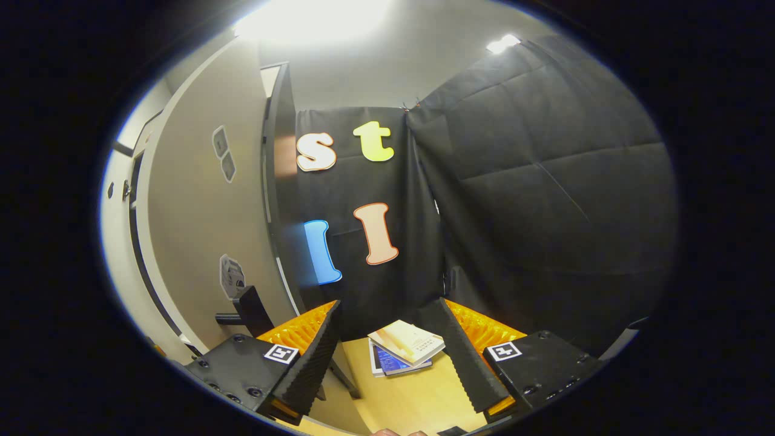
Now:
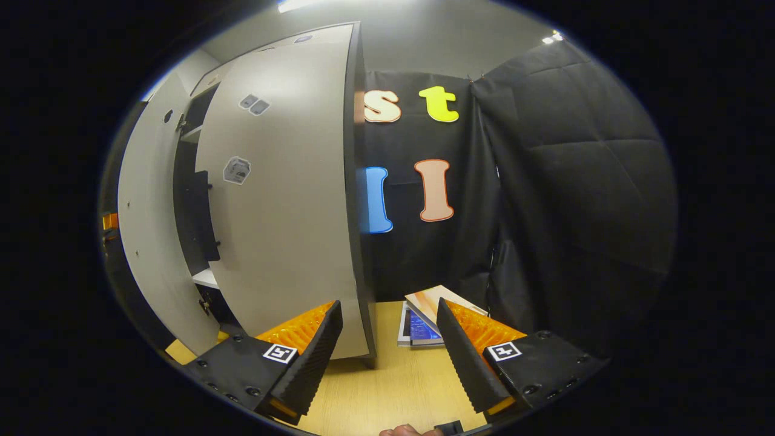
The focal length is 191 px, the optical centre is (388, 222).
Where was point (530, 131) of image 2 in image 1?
[465, 163]
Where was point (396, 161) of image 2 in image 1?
[335, 211]
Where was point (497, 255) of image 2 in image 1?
[448, 281]
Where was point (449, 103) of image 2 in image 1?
[384, 139]
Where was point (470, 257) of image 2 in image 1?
[423, 288]
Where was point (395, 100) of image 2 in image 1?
[329, 143]
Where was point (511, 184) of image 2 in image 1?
[451, 216]
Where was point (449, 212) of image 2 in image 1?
[394, 252]
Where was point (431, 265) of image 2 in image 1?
[386, 304]
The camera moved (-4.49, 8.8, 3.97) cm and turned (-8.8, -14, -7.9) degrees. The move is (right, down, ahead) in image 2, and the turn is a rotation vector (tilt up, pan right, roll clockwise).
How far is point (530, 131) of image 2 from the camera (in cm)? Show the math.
Match in image 1: (465, 163)
Lens distortion: too large to triangulate
Depth ≈ 49.1 cm
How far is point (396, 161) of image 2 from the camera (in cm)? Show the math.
Match in image 1: (335, 211)
Lens distortion: too large to triangulate
Depth ≈ 73.6 cm
